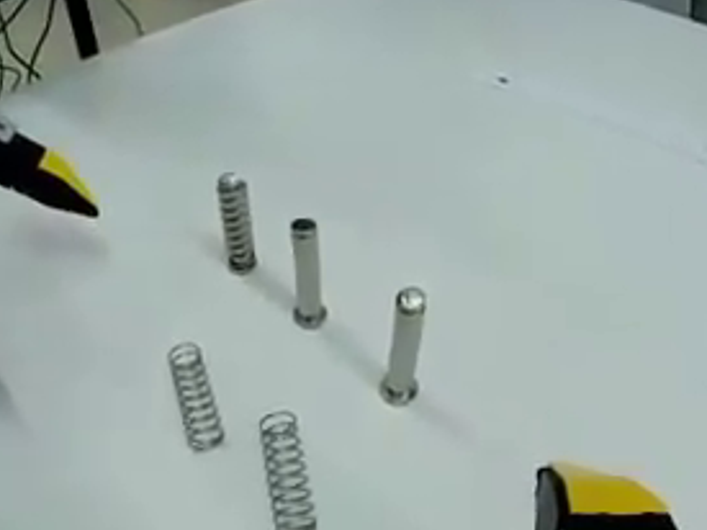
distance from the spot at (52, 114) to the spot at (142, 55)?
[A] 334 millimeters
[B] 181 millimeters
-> [B] 181 millimeters
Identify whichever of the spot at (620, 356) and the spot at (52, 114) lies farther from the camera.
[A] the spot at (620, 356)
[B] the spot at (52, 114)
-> [B] the spot at (52, 114)
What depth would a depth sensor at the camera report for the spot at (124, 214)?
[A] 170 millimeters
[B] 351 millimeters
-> [B] 351 millimeters
